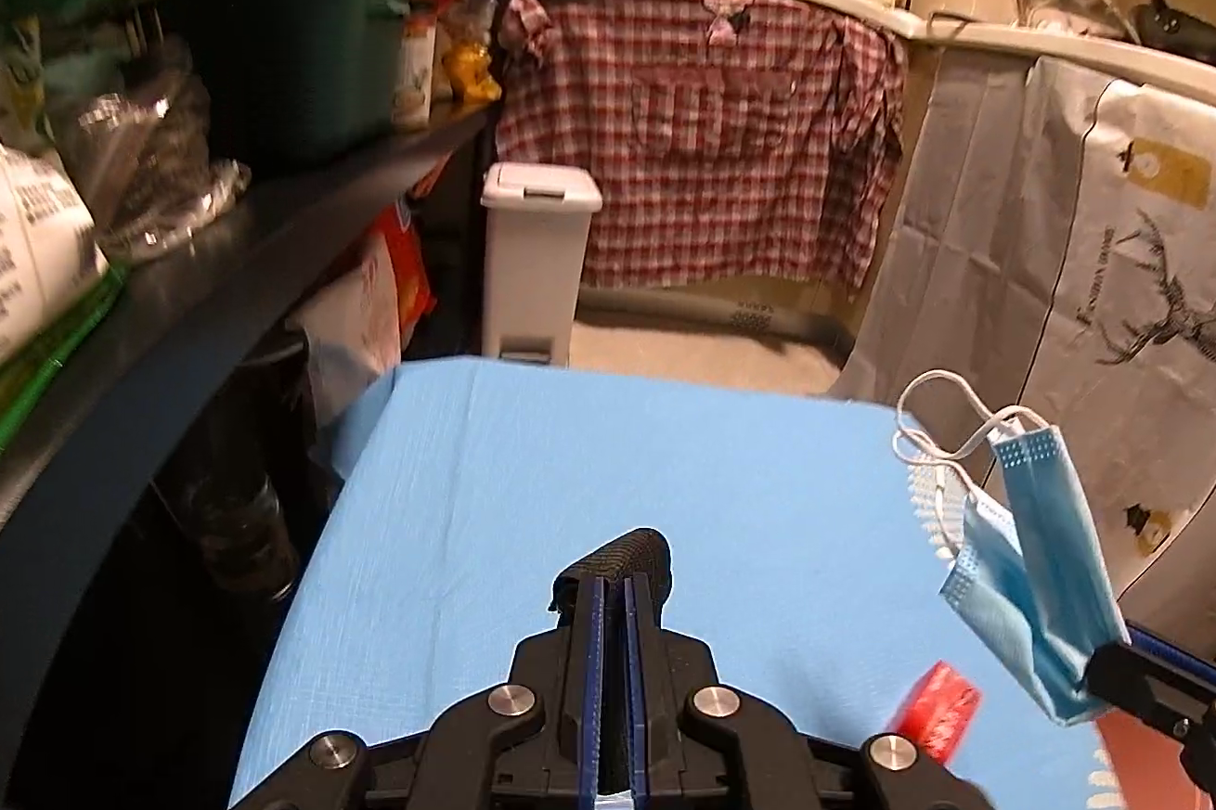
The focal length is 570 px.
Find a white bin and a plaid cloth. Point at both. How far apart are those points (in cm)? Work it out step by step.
White bin: pixel (539, 207), depth ≈ 82.2 cm
Plaid cloth: pixel (730, 115), depth ≈ 95.3 cm
Offset across the image ≈ 43.1 cm
Depth offset = 95.3 − 82.2 = 13.1 cm
Distance = √(offset across the image² + depth offset²) = √(43.1² + 13.1²) = 45.0 cm
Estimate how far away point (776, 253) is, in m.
1.122
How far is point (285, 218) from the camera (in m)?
0.245
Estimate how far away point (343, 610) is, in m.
0.249
